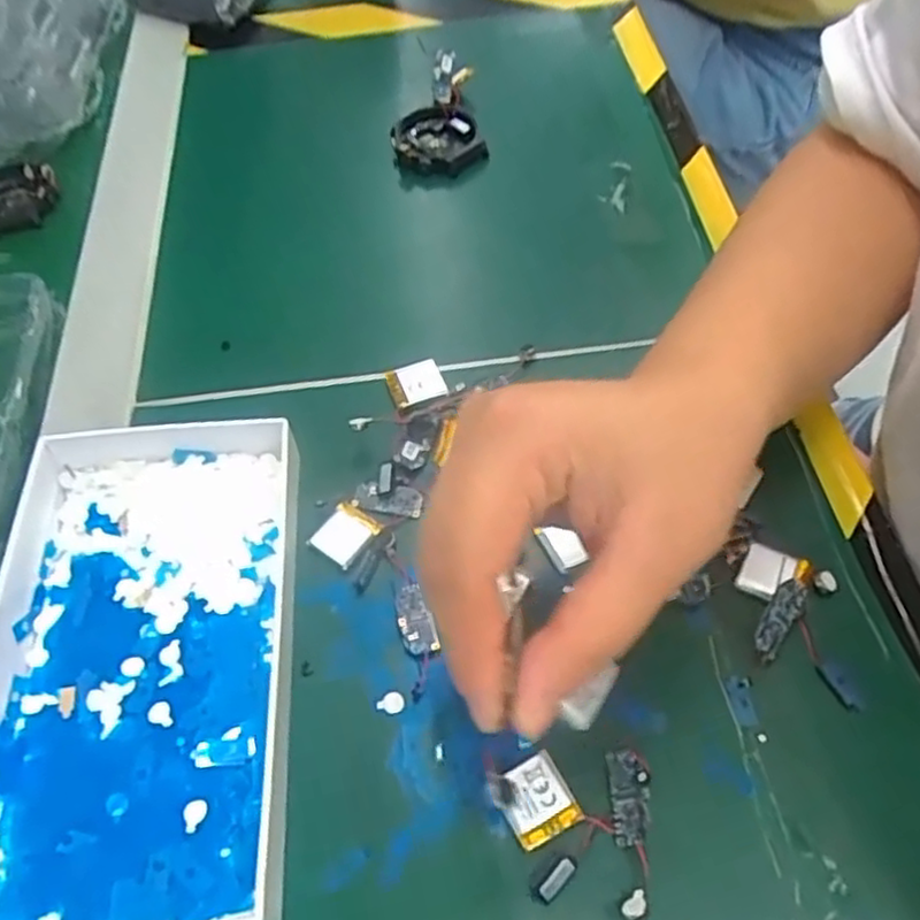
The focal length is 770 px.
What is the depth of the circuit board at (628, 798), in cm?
24.2
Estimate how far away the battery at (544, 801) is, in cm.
24.3
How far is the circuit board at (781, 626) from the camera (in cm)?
26.4
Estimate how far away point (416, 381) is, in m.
0.335
